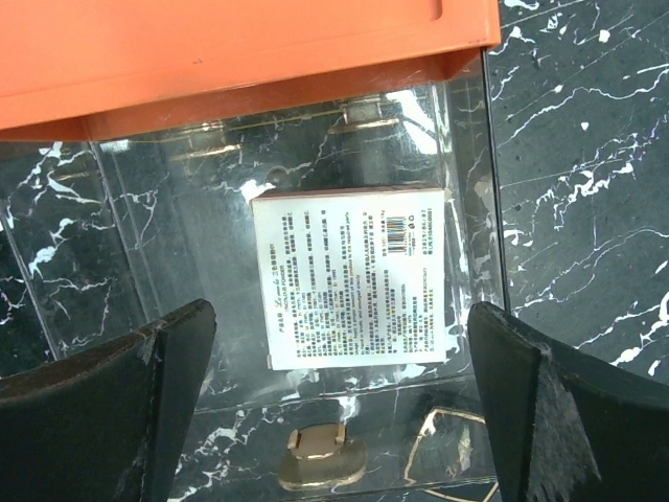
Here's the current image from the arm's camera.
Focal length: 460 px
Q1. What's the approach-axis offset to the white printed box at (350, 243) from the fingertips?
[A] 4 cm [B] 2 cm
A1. [A]

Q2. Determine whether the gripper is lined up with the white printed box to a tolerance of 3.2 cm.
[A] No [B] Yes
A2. [B]

